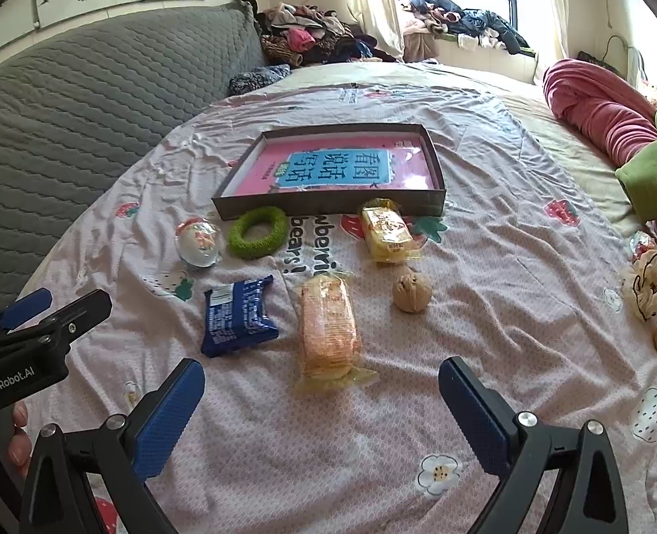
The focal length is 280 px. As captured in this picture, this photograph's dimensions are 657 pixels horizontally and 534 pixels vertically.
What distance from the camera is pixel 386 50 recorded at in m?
1.766

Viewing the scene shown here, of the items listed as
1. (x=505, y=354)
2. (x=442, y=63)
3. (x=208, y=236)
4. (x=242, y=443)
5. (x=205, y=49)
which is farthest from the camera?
(x=442, y=63)

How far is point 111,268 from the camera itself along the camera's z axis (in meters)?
0.318

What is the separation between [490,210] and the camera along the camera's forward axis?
1.034 feet

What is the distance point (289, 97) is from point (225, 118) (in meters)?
0.207

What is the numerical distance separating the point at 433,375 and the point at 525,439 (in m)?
0.136

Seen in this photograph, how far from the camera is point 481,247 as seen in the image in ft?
0.890

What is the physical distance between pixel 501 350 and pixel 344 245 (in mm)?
189

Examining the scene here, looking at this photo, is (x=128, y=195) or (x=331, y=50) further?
(x=331, y=50)

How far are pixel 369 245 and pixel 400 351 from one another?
0.365ft

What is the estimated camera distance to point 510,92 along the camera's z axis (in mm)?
826

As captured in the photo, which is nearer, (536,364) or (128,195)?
(536,364)

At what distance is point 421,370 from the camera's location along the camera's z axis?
0.187 meters

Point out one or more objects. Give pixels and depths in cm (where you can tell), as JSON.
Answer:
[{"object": "walnut", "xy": [411, 295], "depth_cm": 21.3}, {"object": "yellow wafer pack", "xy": [387, 231], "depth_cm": 26.8}, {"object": "green ring", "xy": [257, 232]}, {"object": "blue snack packet", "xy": [237, 314], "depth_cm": 22.7}, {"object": "cream scrunchie", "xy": [655, 290]}, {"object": "orange wafer pack", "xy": [328, 325], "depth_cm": 19.3}]

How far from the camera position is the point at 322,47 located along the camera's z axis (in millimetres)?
1442

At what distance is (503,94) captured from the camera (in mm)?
782

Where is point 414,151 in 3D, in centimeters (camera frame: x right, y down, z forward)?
(14.4, -19.5, 43.2)

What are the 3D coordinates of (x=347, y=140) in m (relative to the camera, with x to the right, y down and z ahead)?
(0.036, -0.236, 0.488)
